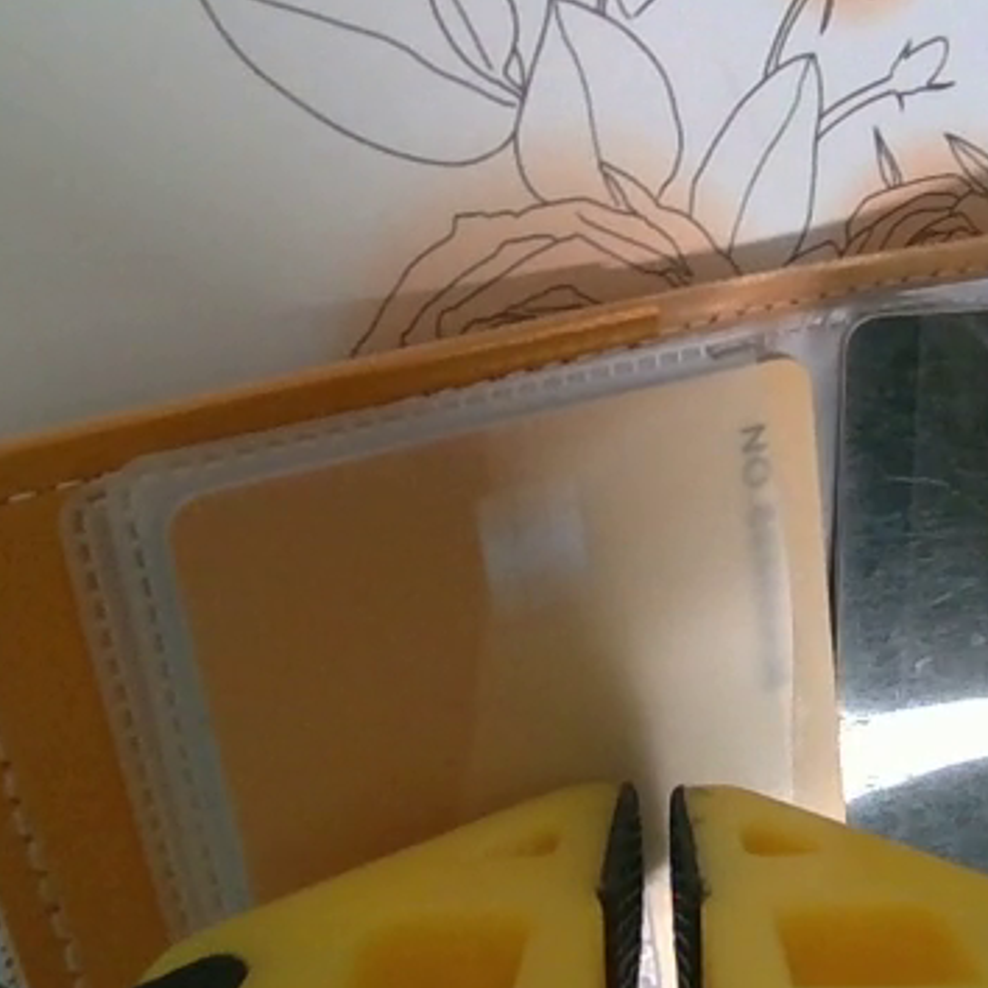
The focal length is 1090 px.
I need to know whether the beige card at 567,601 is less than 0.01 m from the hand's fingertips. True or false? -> false
